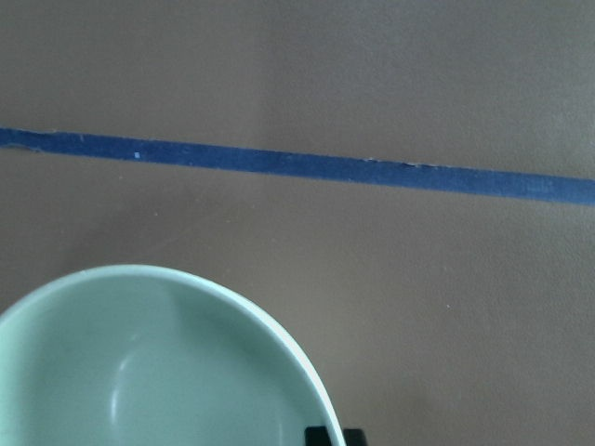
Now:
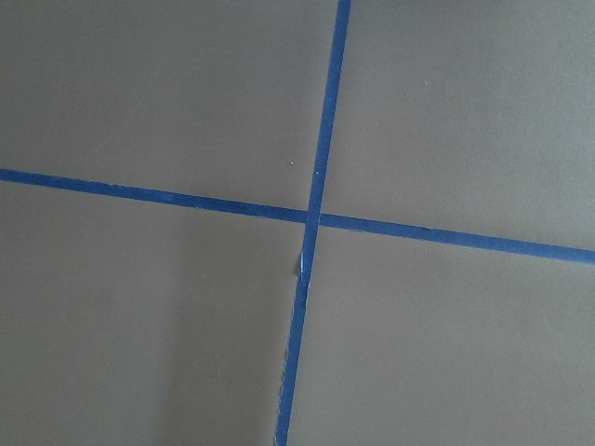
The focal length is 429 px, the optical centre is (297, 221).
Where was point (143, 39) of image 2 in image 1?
out of view
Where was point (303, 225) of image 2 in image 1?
out of view
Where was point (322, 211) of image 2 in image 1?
out of view
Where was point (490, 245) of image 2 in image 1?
out of view
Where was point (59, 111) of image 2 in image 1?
[300, 23]
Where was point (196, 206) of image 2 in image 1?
out of view
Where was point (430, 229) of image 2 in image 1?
out of view
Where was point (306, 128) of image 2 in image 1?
out of view
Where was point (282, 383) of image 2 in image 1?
out of view
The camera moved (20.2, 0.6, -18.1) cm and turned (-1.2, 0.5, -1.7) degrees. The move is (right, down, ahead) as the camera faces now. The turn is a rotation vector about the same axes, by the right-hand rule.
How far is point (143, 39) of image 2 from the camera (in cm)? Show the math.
In image 1: out of view, so can't triangulate
Depth by eye: about 35.4 cm
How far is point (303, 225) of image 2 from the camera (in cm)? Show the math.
In image 1: out of view, so can't triangulate
Depth by eye: about 34.4 cm
